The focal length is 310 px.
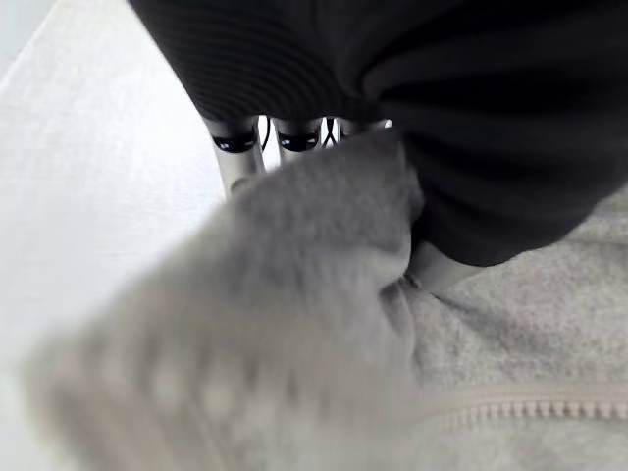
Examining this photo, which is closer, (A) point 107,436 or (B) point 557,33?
(B) point 557,33

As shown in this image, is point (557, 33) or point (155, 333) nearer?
point (557, 33)

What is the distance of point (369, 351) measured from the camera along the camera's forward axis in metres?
0.099

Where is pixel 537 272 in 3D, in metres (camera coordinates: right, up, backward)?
(0.089, -0.008, -0.128)

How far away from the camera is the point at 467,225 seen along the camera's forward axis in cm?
7.6

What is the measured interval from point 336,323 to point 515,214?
53mm

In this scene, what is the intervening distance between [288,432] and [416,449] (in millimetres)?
54

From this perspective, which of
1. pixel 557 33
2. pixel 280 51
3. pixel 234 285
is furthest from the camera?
pixel 234 285

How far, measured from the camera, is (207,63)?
6.5cm

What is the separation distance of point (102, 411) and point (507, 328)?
0.150 m

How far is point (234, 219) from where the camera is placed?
0.085 meters

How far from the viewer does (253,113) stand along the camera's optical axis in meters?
0.082

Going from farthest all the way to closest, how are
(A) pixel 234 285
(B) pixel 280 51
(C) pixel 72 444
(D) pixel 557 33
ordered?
1. (C) pixel 72 444
2. (A) pixel 234 285
3. (B) pixel 280 51
4. (D) pixel 557 33

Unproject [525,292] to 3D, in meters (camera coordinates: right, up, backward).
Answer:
(0.082, -0.016, -0.124)

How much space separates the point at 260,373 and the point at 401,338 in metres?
0.051

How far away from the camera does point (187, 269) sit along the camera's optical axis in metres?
0.082

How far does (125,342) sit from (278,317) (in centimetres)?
4.3

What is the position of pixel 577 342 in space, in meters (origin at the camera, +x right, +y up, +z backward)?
(0.100, -0.035, -0.119)

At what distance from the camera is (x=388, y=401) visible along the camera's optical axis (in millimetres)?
109

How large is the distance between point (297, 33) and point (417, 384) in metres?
0.116

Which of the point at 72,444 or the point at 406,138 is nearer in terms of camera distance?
the point at 406,138

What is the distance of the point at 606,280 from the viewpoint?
0.411 feet

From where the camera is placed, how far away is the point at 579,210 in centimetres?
6.3
